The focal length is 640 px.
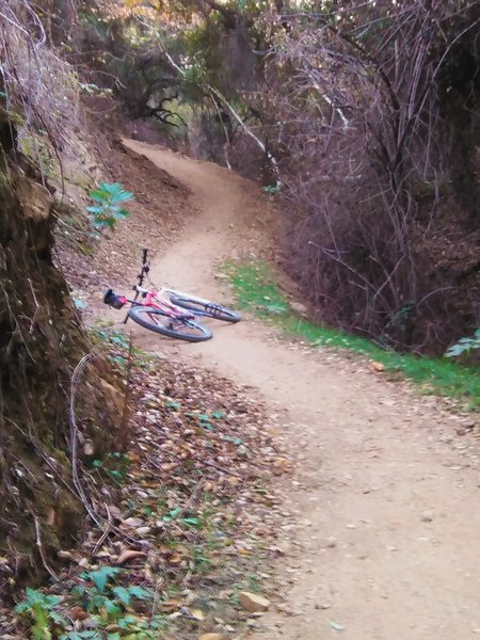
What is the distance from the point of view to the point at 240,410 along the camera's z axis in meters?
6.09

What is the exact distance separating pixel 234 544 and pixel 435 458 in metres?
2.18

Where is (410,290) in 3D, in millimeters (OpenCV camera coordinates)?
(2932, -506, 11039)

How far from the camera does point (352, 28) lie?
9.89m

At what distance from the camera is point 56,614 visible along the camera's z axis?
8.63 ft

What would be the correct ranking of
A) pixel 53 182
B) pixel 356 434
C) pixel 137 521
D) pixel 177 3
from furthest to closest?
pixel 177 3 → pixel 53 182 → pixel 356 434 → pixel 137 521

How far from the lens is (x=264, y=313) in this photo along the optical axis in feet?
34.4

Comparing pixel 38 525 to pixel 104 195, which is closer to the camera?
pixel 38 525

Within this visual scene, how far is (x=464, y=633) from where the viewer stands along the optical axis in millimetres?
2992

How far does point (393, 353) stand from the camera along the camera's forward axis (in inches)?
332

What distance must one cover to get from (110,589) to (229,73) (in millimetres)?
16680

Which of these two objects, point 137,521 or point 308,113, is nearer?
point 137,521

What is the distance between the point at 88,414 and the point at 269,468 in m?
1.71

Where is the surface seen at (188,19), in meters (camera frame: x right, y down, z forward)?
(-1.40, -8.12, 17.31)

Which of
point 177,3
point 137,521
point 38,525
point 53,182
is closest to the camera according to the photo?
point 38,525

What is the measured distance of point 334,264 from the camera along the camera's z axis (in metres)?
12.6

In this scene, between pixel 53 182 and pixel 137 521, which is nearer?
pixel 137 521

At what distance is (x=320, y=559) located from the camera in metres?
3.75

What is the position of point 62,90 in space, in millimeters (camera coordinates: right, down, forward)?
(-1886, -2440, 6801)

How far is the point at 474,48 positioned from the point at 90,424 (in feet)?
26.6

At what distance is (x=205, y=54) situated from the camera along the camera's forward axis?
18125 mm

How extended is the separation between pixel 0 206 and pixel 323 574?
271 centimetres

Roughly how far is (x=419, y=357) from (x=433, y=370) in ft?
5.27
